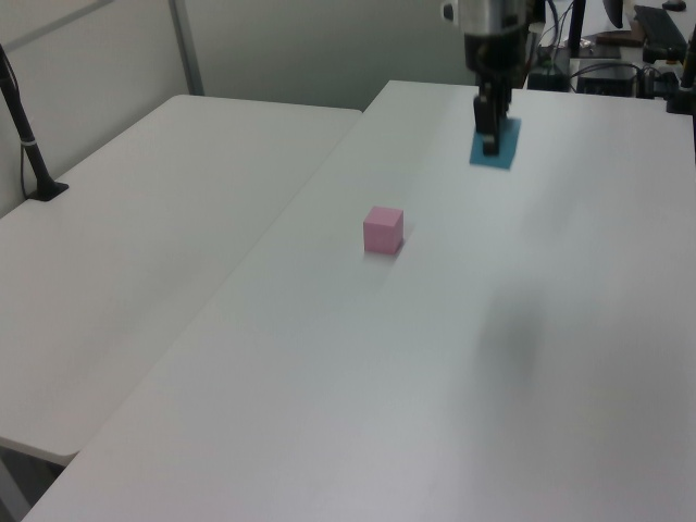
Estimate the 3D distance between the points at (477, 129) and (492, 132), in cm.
2.0
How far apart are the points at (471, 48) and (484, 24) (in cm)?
4.4
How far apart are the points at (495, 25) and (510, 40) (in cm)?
3.5
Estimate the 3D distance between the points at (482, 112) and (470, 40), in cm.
9.7
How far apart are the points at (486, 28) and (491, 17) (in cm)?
1.5
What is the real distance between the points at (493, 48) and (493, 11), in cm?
5.0
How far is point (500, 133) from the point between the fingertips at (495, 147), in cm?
2.9
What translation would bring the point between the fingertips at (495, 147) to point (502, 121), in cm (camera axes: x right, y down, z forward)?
1.2, -3.9, 0.1
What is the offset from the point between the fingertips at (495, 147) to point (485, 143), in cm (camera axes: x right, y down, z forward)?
-2.3, 0.1, -4.1
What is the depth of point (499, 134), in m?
1.010
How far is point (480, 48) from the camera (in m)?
0.884
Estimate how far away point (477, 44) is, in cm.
88.2
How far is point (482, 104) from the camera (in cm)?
89.5
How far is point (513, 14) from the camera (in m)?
0.852
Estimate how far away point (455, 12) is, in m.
0.903
